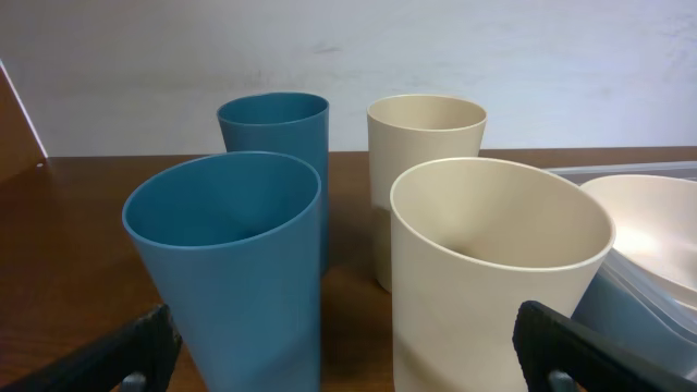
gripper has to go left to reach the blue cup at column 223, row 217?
Yes
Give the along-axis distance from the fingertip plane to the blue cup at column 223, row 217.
4.4 in
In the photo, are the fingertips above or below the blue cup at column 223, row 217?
Below
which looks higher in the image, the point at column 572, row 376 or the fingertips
The fingertips
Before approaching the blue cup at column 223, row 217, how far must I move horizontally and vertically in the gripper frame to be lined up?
2.9 in to the left and 1.2 in down
